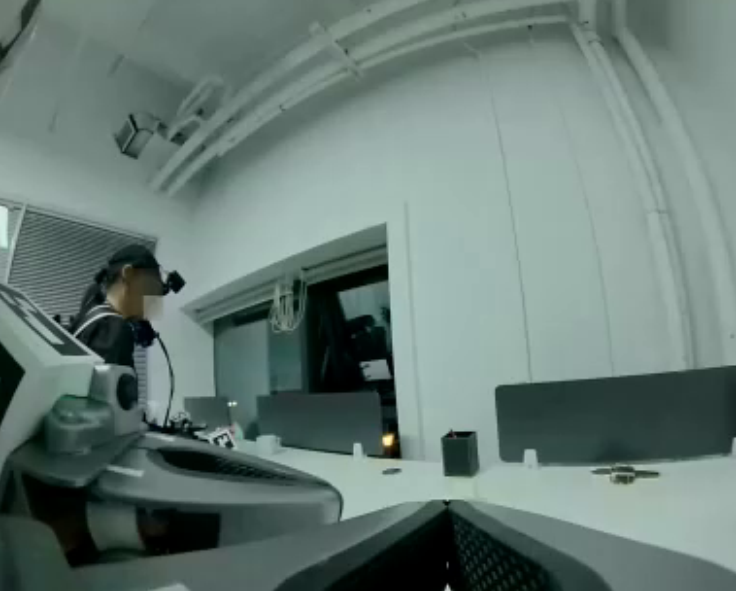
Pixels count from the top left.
[INFO] farther from lens, the point at x=422, y=521 or the point at x=401, y=401: the point at x=401, y=401
[INFO] dist the point at x=692, y=543 to the point at x=445, y=179: 58 in
[INFO] depth of the point at x=692, y=543: 6 in
[INFO] deeper object, the point at x=441, y=210 vs the point at x=676, y=280: the point at x=441, y=210
